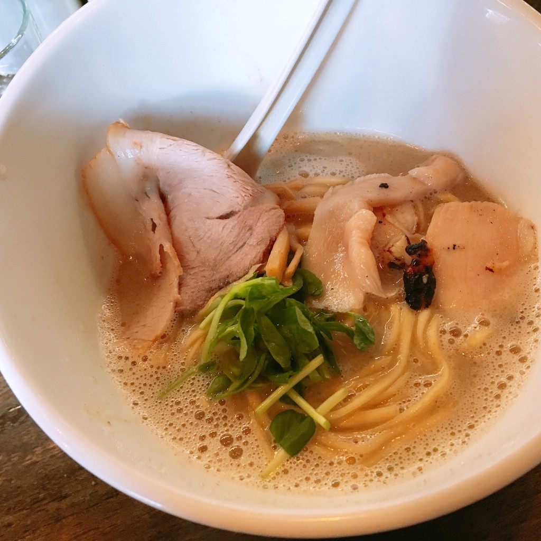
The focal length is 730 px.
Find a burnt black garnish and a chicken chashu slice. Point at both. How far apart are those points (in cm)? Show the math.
Burnt black garnish: pixel (419, 276), depth ≈ 24.9 cm
Chicken chashu slice: pixel (175, 223), depth ≈ 26.5 cm
Difference across the image ≈ 8.7 cm
Depth difference = 26.5 − 24.9 = 1.6 cm
Total distance = √(difference across the image² + depth difference²) = √(8.7² + 1.6²) = 8.8 cm
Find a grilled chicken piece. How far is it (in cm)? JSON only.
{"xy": [357, 227], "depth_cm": 25.3}
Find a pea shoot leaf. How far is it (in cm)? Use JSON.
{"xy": [292, 430], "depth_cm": 21.9}
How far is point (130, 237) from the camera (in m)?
0.267
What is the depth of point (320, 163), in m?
0.303
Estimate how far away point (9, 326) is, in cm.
20.3
